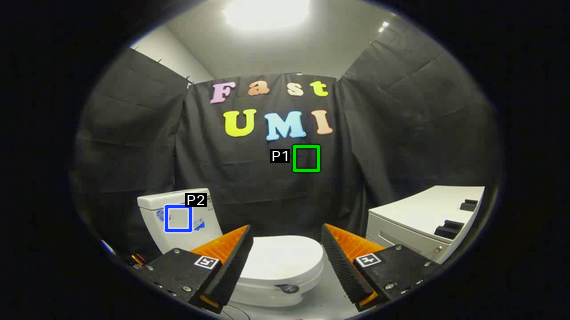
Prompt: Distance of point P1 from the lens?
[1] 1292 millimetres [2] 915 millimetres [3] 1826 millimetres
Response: [1] 1292 millimetres

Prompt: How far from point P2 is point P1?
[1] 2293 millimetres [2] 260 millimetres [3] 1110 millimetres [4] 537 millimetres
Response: [3] 1110 millimetres

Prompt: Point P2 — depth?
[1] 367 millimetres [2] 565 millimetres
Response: [1] 367 millimetres

